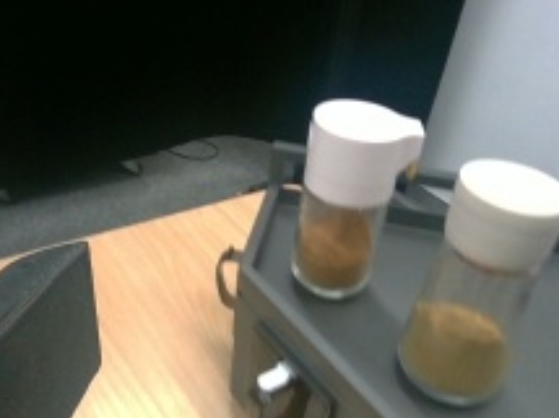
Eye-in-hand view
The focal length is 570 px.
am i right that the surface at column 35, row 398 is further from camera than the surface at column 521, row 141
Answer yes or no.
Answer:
No
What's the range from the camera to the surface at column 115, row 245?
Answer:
~2.0 ft
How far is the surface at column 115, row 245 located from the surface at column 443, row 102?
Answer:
~5.4 ft
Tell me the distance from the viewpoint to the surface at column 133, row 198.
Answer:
~6.2 ft
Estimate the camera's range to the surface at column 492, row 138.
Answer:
~6.1 ft
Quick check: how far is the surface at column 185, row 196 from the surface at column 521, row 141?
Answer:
~3.6 ft
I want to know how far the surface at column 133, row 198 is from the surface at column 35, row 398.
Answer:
~6.2 ft
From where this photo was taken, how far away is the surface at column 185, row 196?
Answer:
~6.4 ft
